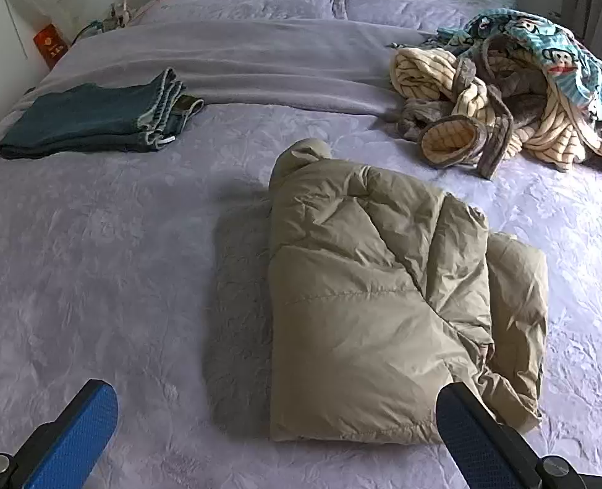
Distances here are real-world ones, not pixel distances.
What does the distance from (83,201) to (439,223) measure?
558 mm

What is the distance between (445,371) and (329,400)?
111 millimetres

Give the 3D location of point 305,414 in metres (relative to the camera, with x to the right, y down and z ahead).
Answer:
(0.005, 0.151, 0.318)

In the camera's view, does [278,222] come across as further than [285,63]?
No

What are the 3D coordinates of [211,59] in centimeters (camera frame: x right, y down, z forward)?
(-21.9, -47.9, 88.1)

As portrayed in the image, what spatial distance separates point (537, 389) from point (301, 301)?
272mm

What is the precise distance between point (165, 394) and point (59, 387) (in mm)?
146

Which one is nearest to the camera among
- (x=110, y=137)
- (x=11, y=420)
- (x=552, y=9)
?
(x=11, y=420)

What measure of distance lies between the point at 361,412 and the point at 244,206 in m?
0.367

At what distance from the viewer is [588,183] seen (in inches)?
25.13

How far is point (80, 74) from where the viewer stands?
2.896ft

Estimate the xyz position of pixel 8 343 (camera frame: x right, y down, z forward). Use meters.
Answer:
(-0.409, 0.133, 0.408)

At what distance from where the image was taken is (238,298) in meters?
0.473

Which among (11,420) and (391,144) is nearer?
(11,420)

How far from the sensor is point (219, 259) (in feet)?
1.675

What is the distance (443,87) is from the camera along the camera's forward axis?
697 millimetres

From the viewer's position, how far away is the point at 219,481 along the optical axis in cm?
33.0

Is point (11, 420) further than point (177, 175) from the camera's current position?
No

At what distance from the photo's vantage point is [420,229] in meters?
0.394

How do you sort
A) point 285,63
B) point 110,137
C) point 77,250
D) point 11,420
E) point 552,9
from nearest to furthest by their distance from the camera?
1. point 11,420
2. point 77,250
3. point 110,137
4. point 285,63
5. point 552,9

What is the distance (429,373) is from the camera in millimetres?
317

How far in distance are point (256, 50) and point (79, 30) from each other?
1.647 meters

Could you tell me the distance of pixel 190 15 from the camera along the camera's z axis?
3.869ft
